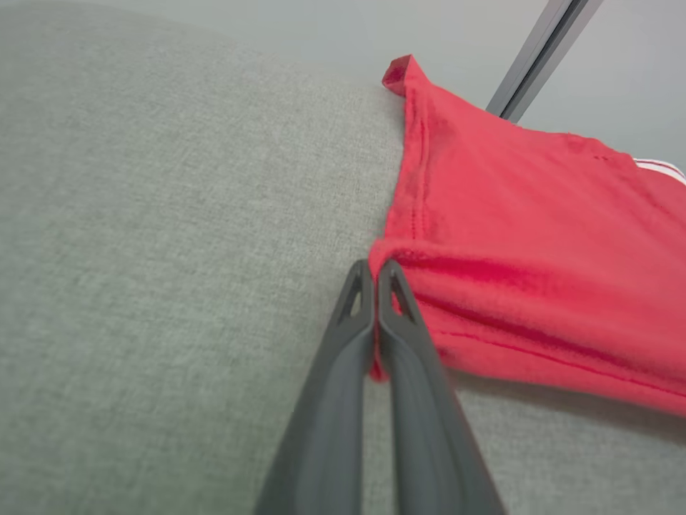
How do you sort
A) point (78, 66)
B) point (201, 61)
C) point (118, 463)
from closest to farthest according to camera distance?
point (118, 463) < point (78, 66) < point (201, 61)

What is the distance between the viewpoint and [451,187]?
0.181 m

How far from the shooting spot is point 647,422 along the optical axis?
0.132m

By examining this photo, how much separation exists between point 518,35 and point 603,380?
0.541m

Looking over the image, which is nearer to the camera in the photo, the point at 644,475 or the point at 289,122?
the point at 644,475

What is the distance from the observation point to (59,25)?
0.245 m

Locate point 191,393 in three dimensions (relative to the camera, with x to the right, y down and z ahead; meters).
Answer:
(-0.045, 0.041, 0.112)

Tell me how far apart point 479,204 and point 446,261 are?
0.188 ft

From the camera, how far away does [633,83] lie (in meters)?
0.478

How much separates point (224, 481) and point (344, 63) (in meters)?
0.600

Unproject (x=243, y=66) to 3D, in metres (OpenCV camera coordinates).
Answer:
(-0.070, -0.136, 0.251)

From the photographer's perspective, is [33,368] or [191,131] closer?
[33,368]

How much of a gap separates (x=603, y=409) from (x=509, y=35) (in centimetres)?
54.2

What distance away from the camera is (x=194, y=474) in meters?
0.100

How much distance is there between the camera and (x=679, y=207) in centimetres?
22.4

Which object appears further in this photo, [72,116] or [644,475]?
[72,116]

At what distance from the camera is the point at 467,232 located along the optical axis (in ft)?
0.532

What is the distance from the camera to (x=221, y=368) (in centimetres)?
11.8

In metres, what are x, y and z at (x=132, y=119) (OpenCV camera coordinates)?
(-0.106, -0.071, 0.186)

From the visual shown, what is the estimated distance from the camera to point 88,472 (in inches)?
3.81

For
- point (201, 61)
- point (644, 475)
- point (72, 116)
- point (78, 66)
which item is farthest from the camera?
point (201, 61)

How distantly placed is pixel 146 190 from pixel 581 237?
0.727 ft

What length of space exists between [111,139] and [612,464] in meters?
0.255
